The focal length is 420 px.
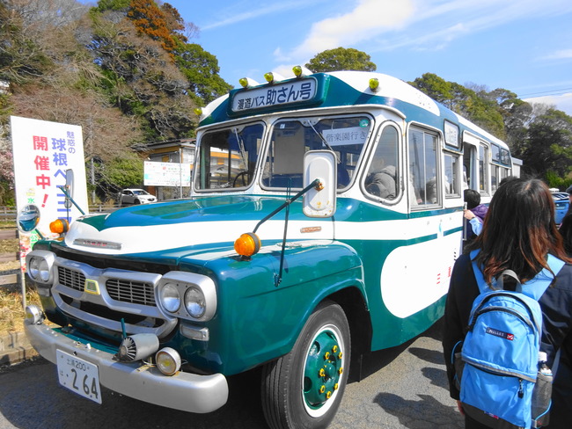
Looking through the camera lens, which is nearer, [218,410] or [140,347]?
[140,347]

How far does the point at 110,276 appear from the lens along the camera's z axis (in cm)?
249

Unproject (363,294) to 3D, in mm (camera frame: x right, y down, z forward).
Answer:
(565, 578, 3080)

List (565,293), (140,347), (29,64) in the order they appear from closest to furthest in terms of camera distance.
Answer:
1. (565,293)
2. (140,347)
3. (29,64)

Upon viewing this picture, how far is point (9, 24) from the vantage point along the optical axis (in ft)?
61.5

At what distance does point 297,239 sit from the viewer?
9.56 feet

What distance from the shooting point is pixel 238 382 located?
361 centimetres

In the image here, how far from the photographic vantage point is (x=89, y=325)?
9.12 feet

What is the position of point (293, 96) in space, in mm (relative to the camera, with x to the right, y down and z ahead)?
(66, -1039, 3729)

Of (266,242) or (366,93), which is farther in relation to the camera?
(366,93)

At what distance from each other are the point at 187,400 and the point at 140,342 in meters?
0.38

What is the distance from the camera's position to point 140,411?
127 inches

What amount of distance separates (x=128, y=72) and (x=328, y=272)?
31222 millimetres

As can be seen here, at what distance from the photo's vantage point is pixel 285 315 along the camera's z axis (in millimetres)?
2385

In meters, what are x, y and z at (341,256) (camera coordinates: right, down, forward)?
(0.38, 0.28, 2.86)

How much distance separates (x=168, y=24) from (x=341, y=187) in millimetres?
37539

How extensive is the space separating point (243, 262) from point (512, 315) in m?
1.28

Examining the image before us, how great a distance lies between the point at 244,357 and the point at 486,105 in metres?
51.8

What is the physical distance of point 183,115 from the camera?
30.7 m

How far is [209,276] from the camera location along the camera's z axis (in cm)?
212

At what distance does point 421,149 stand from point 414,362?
2094mm

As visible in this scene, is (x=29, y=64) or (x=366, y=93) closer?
(x=366, y=93)

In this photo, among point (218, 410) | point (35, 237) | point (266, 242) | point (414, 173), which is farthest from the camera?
point (35, 237)
